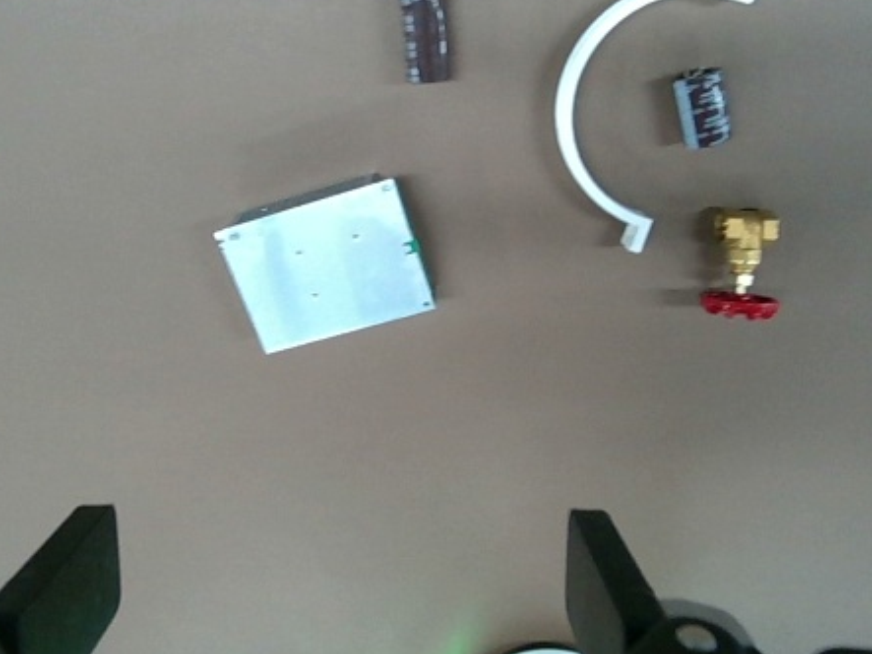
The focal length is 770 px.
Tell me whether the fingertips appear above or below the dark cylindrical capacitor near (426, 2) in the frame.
In the frame, the fingertips are below the dark cylindrical capacitor near (426, 2).
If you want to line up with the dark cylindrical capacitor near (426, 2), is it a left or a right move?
Right for the dark cylindrical capacitor near (426, 2).
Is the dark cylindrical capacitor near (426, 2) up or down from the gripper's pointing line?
You'd move up.
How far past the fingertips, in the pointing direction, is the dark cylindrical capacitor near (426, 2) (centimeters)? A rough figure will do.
34 centimeters in the pointing direction.
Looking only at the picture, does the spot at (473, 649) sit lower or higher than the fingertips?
The spot at (473, 649) is lower in the picture.
